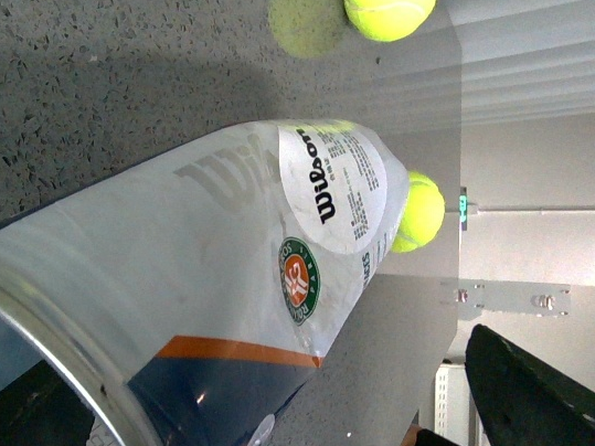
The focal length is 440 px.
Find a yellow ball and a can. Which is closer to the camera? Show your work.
Yellow ball: at (388, 9), depth: about 30.5 cm
Can: at (189, 287), depth: about 9.2 cm
Comparison: 9.2 < 30.5
Closer to the camera: can
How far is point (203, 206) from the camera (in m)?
0.11
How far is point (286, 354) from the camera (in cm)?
11.9
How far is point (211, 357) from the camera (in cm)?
8.8
